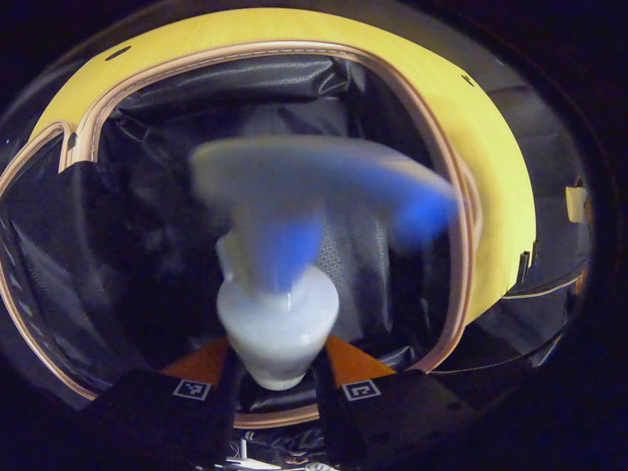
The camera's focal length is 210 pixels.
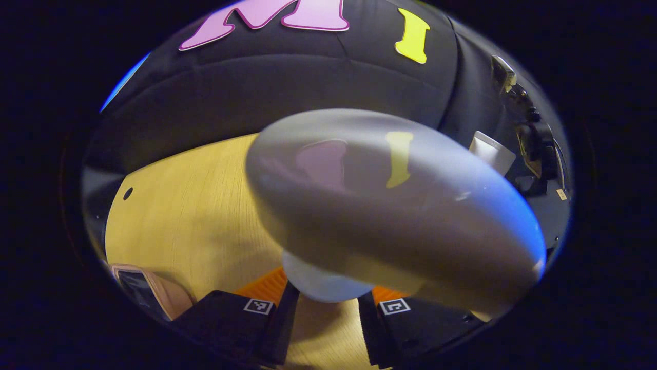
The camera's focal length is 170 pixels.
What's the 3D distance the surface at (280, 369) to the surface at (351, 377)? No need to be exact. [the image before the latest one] 4 cm
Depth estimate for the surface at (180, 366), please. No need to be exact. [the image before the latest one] 7 cm
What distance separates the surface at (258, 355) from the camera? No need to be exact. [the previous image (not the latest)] 7 cm
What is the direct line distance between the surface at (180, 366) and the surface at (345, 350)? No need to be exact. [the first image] 9 cm
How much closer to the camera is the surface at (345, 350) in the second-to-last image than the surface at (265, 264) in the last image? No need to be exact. 7 cm
